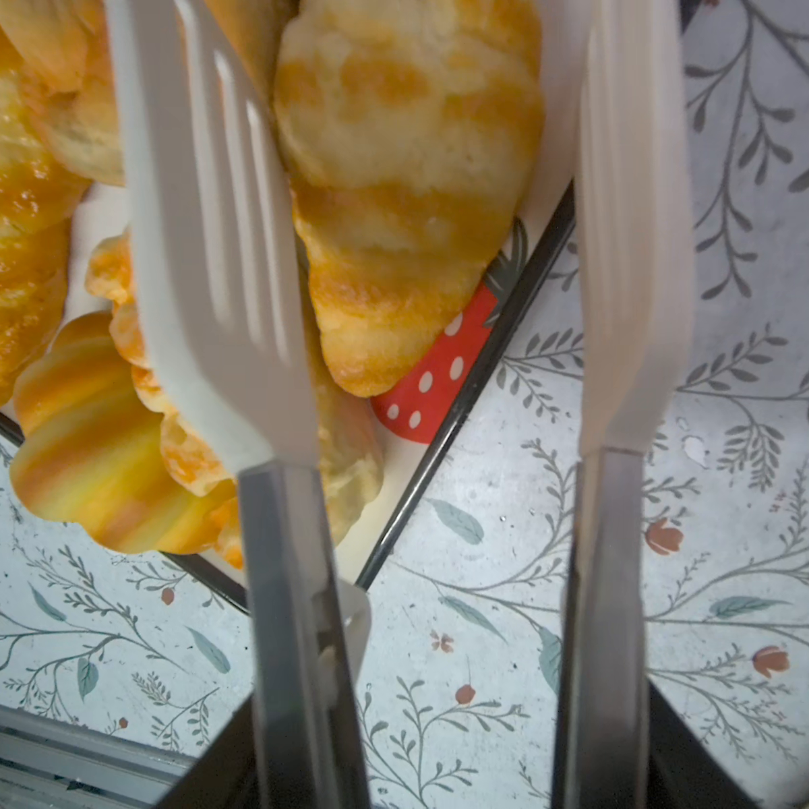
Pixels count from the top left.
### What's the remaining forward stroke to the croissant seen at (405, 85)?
The croissant seen at (405, 85): 0.052 metres.

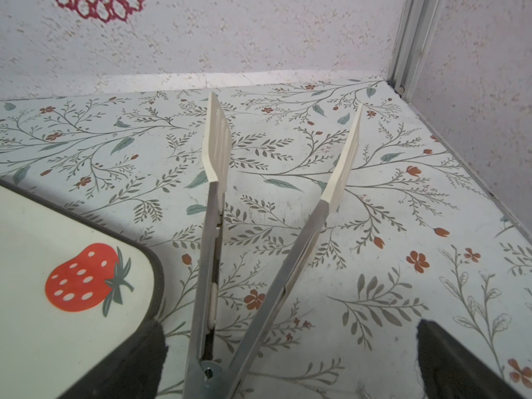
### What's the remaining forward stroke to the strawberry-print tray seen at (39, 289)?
The strawberry-print tray seen at (39, 289): 0.073 metres.

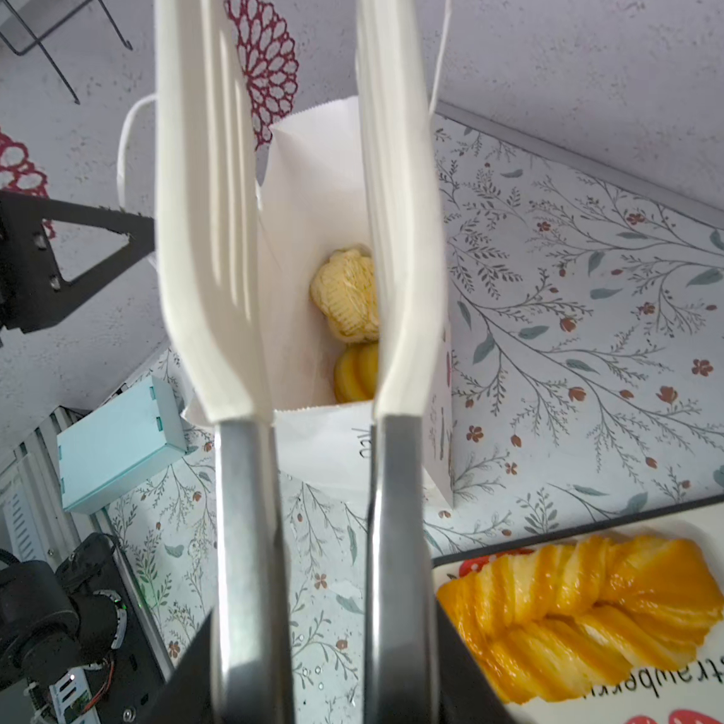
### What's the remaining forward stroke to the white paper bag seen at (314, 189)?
The white paper bag seen at (314, 189): 0.301 metres.

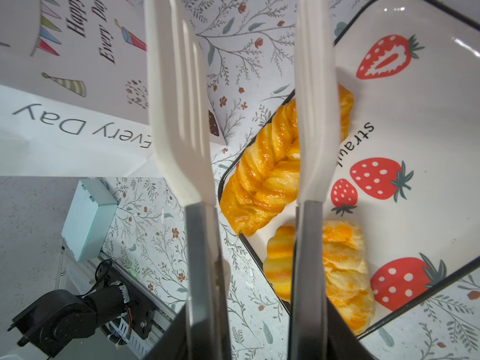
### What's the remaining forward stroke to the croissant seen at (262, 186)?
The croissant seen at (262, 186): 0.181 metres.

